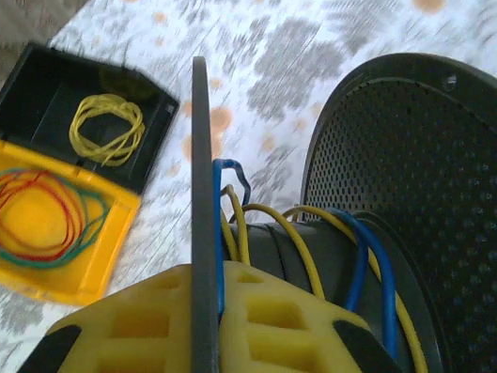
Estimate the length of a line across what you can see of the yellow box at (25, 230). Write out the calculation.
Physical size ≈ 12.1 cm
Edge pixels: (2, 283), (57, 161)
Size in pixels = √((57 − 2)² + (283 − 161)²) = 134 px
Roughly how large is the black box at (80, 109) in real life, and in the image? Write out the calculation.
Physical size ≈ 18.4 cm
Edge pixels: (6, 80), (162, 142)
Size in pixels = √((162 − 6)² + (142 − 80)²) = 168 px
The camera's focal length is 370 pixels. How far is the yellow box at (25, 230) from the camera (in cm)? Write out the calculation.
Distance = focal length × physical size ÷ size in pixels = 370 × 12.1 ÷ 134 = 33.4 cm
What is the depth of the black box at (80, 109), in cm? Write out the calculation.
Distance = focal length × physical size ÷ size in pixels = 370 × 18.4 ÷ 168 = 40.5 cm
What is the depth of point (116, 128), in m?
0.453
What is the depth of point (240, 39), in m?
0.489
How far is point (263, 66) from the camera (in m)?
0.473
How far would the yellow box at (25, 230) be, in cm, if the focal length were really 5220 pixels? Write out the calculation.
Distance = focal length × physical size ÷ size in pixels = 5220 × 12.1 ÷ 134 = 471.4 cm
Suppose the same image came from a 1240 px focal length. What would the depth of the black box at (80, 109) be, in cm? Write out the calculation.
Distance = focal length × physical size ÷ size in pixels = 1240 × 18.4 ÷ 168 = 135.8 cm
